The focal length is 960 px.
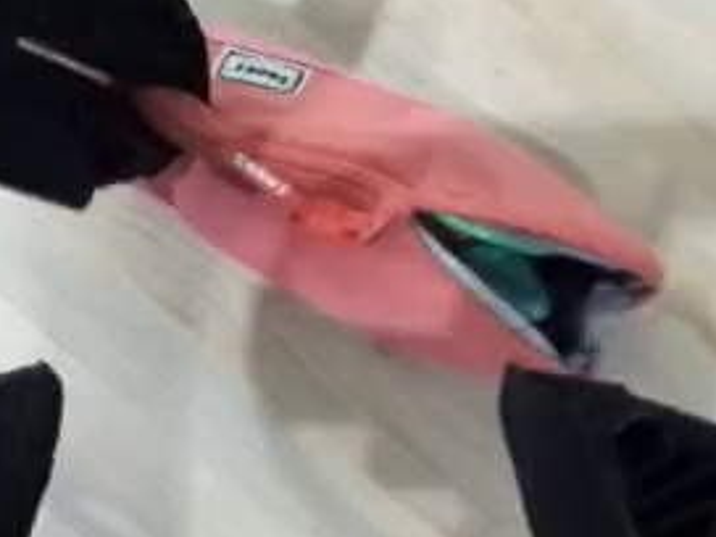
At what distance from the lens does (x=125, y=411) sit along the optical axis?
1.437ft

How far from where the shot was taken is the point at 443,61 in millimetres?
413

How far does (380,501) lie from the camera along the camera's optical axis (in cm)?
43.2

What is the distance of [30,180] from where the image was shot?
296 millimetres

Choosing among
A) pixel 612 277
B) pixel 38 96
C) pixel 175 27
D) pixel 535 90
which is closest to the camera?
pixel 38 96

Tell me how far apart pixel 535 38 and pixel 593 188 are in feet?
0.217

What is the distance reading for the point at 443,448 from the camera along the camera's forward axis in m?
0.427

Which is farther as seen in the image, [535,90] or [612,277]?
[535,90]

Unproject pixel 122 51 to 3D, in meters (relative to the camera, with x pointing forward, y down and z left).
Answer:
(0.310, -0.070, 0.076)

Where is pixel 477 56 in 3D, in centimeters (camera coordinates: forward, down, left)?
(41.1, -8.7, -4.9)

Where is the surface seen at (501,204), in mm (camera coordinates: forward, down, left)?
(339, -22, -49)

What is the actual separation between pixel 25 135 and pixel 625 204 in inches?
9.64

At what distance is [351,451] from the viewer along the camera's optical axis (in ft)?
1.414

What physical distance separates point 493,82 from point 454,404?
138mm

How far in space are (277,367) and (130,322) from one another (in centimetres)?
7.1

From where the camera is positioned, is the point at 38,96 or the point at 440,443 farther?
the point at 440,443

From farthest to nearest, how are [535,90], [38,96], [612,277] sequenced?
[535,90] → [612,277] → [38,96]

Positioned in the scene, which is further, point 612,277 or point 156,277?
point 156,277

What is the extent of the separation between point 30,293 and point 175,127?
14.9 centimetres

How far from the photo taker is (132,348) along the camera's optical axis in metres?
0.435

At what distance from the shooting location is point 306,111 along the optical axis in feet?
1.181

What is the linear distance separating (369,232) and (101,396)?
180 mm

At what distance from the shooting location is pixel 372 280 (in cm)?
36.5
